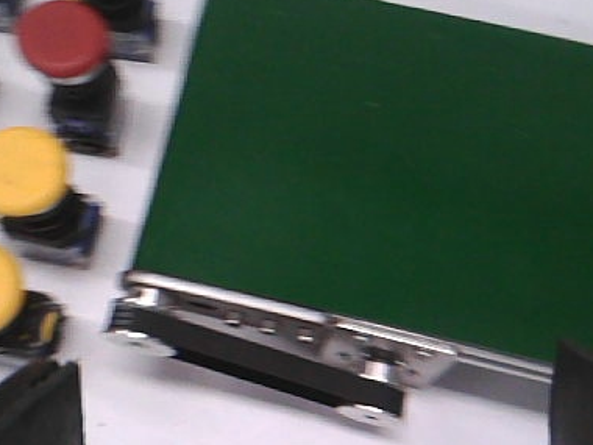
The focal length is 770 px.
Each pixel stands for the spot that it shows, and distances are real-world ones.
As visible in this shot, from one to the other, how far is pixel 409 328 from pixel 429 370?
0.120 ft

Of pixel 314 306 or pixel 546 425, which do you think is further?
pixel 546 425

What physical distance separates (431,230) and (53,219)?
0.160m

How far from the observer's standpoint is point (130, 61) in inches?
16.32

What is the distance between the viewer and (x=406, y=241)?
0.309 meters

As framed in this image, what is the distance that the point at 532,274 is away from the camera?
0.305m

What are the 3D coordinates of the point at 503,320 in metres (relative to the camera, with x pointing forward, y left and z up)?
(0.297, -0.081, -0.038)

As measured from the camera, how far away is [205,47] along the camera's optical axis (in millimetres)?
339

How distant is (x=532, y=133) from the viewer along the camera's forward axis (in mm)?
330

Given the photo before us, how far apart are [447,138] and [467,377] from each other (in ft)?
0.377

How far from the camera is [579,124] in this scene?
0.332 metres

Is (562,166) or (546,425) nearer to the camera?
(562,166)

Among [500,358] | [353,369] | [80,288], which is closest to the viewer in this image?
[500,358]

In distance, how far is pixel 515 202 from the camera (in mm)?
317

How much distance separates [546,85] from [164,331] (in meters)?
0.196

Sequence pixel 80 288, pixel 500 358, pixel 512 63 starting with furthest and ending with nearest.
pixel 80 288
pixel 512 63
pixel 500 358

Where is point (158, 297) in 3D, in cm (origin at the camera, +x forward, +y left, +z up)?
(29.7, 5.3, -2.9)

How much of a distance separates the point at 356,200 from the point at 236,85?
7.3 cm

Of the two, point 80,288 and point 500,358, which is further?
point 80,288

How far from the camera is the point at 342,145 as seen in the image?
32.4 centimetres

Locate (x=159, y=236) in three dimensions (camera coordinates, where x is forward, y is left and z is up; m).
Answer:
(0.304, 0.054, -0.006)

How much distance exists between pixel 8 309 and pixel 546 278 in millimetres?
207

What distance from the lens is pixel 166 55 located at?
41.8 centimetres
